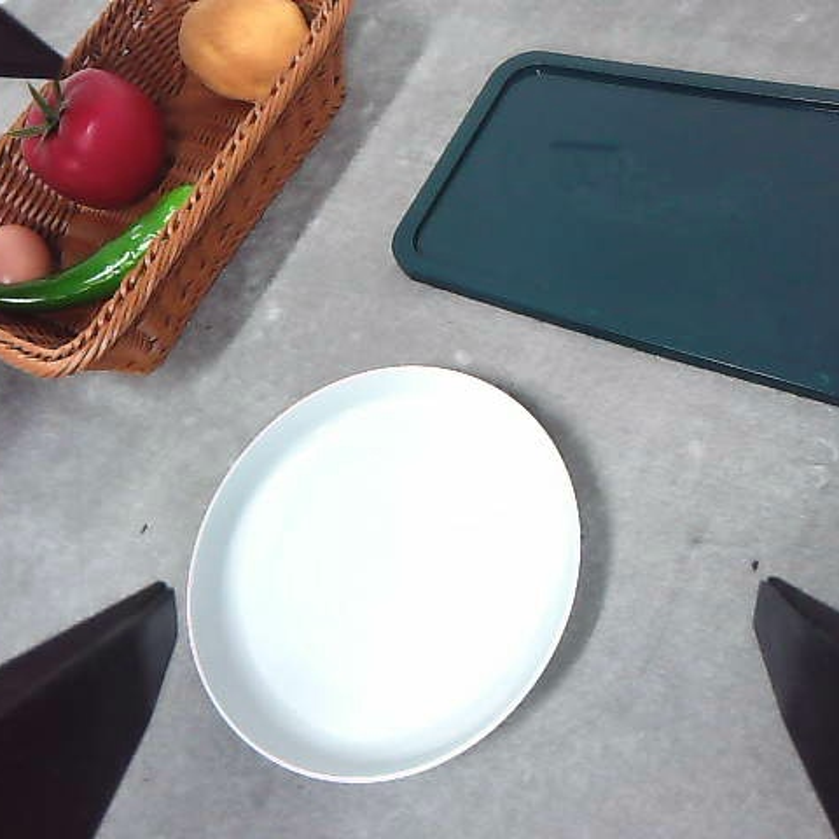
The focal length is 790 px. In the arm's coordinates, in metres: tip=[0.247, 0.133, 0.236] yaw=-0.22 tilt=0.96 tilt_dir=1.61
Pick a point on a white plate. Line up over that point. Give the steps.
White plate: at (385, 568)
Where the gripper would land: (660, 776)
Gap right in the image ~ -0.110 m
Gap up in the image ~ 0.087 m
Image right, in the arm's axes = (cos(yaw), sin(yaw)) = (cos(-0.22), sin(-0.22)) = (0.976, -0.218)
Image up, in the arm's axes = (-sin(yaw), cos(yaw)) = (0.218, 0.976)
Move = gap right * image right + gap up * image up = -0.110 * (0.976, -0.218) + 0.087 * (0.218, 0.976) = (-0.088, 0.109) m
Target = tip + move = (0.247, 0.133) + (-0.088, 0.109) = (0.159, 0.242) m
Distance to move = sqrt((-0.088)**2 + 0.109**2) = 0.140 m
Lined up before moving (within 0.02 m)? 0.140 >= 0.02, so no
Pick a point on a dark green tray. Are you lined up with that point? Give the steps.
Dark green tray: at (707, 217)
Where the gripper would land: (660, 776)
Gap right in the image ~ 0.055 m
Gap up in the image ~ 0.247 m
Image right, in the arm's axes = (cos(yaw), sin(yaw)) = (cos(-0.22), sin(-0.22)) = (0.976, -0.218)
Image up, in the arm's axes = (-sin(yaw), cos(yaw)) = (0.218, 0.976)
Move = gap right * image right + gap up * image up = 0.055 * (0.976, -0.218) + 0.247 * (0.218, 0.976) = (0.108, 0.229) m
Target = tip + move = (0.247, 0.133) + (0.108, 0.229) = (0.355, 0.362) m
Distance to move = sqrt(0.108**2 + 0.229**2) = 0.253 m
Lined up (within 0.02 m)? 0.253 >= 0.02, so no
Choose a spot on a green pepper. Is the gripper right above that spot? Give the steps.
Green pepper: at (76, 273)
Where the gripper would land: (660, 776)
Gap right in the image ~ -0.288 m
Gap up in the image ~ 0.265 m
Image right, in the arm's axes = (cos(yaw), sin(yaw)) = (cos(-0.22), sin(-0.22)) = (0.976, -0.218)
Image up, in the arm's axes = (-sin(yaw), cos(yaw)) = (0.218, 0.976)
Move = gap right * image right + gap up * image up = -0.288 * (0.976, -0.218) + 0.265 * (0.218, 0.976) = (-0.223, 0.321) m
Target = tip + move = (0.247, 0.133) + (-0.223, 0.321) = (0.024, 0.454) m
Distance to move = sqrt((-0.223)**2 + 0.321**2) = 0.391 m
Lined up (within 0.02 m)? 0.391 >= 0.02, so no
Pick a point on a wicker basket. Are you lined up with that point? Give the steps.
Wicker basket: at (250, 165)
Where the gripper would land: (660, 776)
Gap right in the image ~ -0.184 m
Gap up in the image ~ 0.320 m
Image right, in the arm's axes = (cos(yaw), sin(yaw)) = (cos(-0.22), sin(-0.22)) = (0.976, -0.218)
Image up, in the arm's axes = (-sin(yaw), cos(yaw)) = (0.218, 0.976)
Move = gap right * image right + gap up * image up = -0.184 * (0.976, -0.218) + 0.320 * (0.218, 0.976) = (-0.110, 0.352) m
Target = tip + move = (0.247, 0.133) + (-0.110, 0.352) = (0.137, 0.485) m
Distance to move = sqrt((-0.110)**2 + 0.352**2) = 0.369 m
Lined up (within 0.02 m)? 0.369 >= 0.02, so no
